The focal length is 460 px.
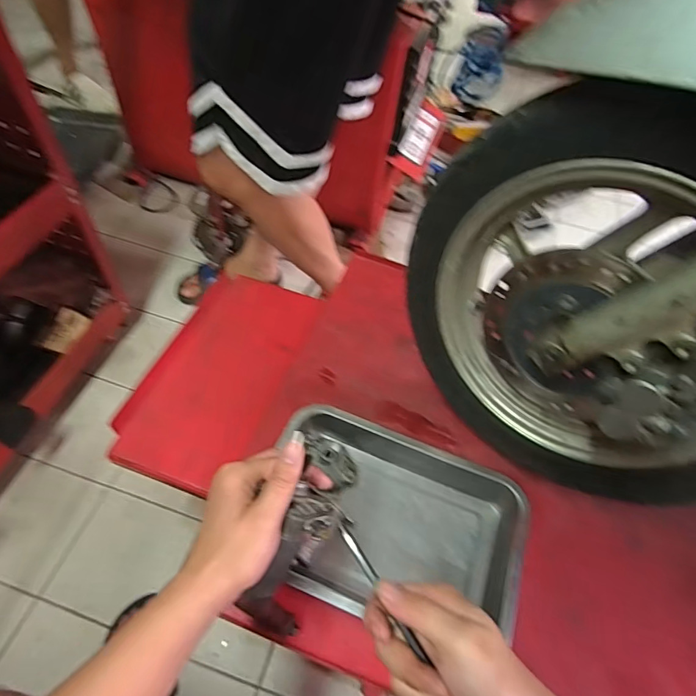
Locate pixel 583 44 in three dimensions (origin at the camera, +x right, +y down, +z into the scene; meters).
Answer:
(0.177, -0.228, 0.346)

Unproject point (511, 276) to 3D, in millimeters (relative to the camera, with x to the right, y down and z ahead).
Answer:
(169, -73, 474)

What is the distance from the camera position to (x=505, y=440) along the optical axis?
61.9 cm

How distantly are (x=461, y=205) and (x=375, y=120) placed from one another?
659 mm

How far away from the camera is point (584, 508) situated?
59.2 centimetres

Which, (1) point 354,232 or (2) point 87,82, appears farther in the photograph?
(2) point 87,82

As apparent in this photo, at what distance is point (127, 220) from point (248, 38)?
0.927m

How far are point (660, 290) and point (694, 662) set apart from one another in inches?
17.51

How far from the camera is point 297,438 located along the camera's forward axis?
0.347 m

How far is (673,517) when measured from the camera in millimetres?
579

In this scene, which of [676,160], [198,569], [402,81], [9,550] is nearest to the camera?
[198,569]

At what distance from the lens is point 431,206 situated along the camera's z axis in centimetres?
53.3

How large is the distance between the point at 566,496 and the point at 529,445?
0.088 meters

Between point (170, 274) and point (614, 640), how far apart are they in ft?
3.608

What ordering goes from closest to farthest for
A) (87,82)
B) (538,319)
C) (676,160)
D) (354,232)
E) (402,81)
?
(676,160) < (538,319) < (402,81) < (354,232) < (87,82)

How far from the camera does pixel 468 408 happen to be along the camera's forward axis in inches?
24.39

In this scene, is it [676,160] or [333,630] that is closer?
[676,160]

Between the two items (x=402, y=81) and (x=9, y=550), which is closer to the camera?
(x=9, y=550)

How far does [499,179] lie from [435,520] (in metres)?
0.403

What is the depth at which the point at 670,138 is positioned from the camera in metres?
0.355

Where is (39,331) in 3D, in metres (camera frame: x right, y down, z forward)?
(-0.592, -0.031, 0.884)

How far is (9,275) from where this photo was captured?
0.890m

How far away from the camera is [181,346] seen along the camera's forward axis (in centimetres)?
68.2
